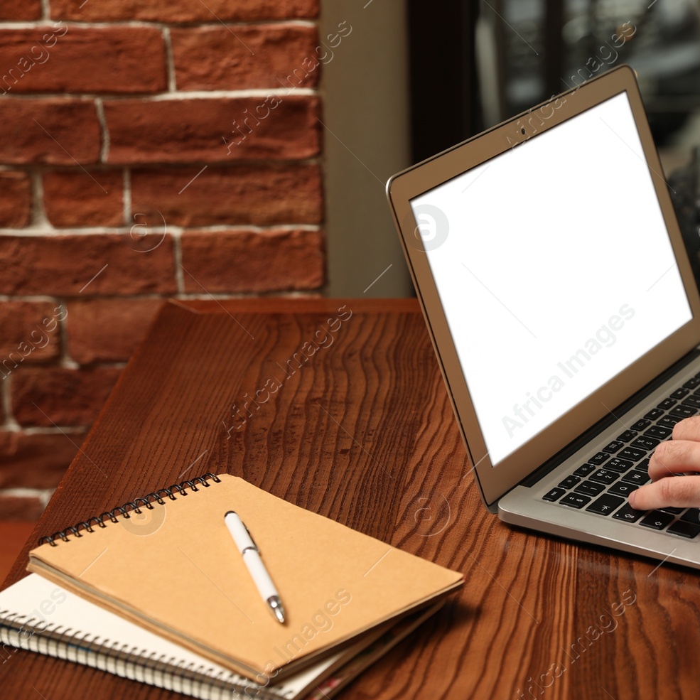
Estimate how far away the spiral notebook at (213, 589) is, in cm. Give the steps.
Edge pixels: (28, 567), (461, 578)
True size across the view ~ 26.5 cm
Apparent size = sqrt((461 - 28)**2 + (578 - 567)**2) = 433 px
Focal length ~ 2550 px
Distance = focal length * true size / apparent size = 2550 * 26.5 / 433 = 156.1 cm
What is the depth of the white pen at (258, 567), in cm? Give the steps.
Edge pixels: (229, 510), (283, 623)
True size across the view ~ 7.7 cm
Apparent size = sqrt((283 - 229)**2 + (623 - 510)**2) = 125 px
Distance = focal length * true size / apparent size = 2550 * 7.7 / 125 = 157.1 cm
